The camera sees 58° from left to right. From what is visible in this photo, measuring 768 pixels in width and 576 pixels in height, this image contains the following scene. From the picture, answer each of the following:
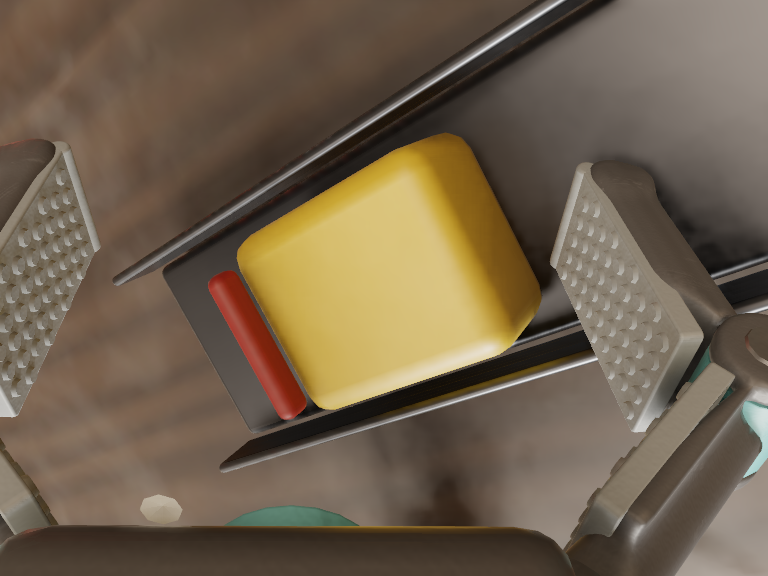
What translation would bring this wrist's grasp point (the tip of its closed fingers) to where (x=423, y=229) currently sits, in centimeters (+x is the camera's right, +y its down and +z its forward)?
(1.7, 0.6, -0.7)

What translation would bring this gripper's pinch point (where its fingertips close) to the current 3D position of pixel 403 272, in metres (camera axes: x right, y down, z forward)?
(0.013, 0.014, -0.002)

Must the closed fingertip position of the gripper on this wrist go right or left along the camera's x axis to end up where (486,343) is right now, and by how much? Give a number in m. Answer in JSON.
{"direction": "right", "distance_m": 0.029}

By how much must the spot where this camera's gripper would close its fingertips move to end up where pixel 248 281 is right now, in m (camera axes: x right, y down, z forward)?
(-0.021, 0.016, 0.019)

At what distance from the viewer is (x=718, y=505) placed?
0.088 meters

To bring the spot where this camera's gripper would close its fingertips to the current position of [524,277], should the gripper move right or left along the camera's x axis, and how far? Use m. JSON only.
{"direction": "right", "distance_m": 0.039}

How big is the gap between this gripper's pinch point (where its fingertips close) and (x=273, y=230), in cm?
1.9

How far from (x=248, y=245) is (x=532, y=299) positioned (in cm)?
6.3

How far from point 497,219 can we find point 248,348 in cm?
6.0

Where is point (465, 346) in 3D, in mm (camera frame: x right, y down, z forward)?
(16, 11, 132)

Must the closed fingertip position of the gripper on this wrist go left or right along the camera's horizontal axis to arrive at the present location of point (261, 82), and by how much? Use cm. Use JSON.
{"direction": "left", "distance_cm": 2.4}

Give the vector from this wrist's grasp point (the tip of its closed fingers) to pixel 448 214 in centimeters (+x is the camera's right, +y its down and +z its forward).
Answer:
(2.1, 0.4, -0.7)

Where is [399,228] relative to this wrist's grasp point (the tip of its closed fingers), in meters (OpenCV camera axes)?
(0.012, 0.006, -0.005)

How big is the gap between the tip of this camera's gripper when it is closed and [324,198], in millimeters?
5

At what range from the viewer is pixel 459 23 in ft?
0.511

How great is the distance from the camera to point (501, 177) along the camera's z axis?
0.488 feet

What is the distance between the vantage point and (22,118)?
0.778 ft

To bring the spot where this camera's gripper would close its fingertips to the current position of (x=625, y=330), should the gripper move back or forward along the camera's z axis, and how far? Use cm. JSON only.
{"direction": "back", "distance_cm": 2.3}

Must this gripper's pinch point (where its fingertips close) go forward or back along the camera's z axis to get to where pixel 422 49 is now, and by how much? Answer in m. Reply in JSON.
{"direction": "forward", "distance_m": 0.027}

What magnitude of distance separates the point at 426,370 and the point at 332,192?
4.1 centimetres
